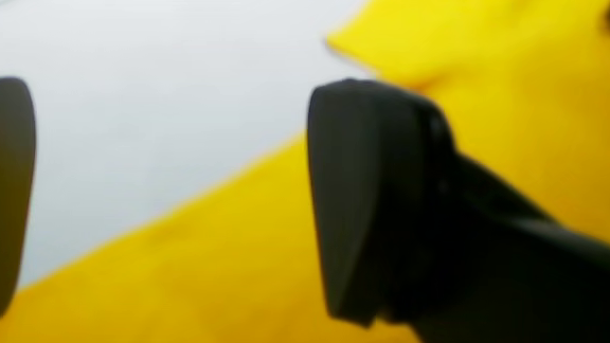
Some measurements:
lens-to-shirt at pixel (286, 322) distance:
0.329 m
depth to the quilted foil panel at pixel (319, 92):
not in the image
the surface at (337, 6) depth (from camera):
0.529 m
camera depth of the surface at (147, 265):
0.347 m
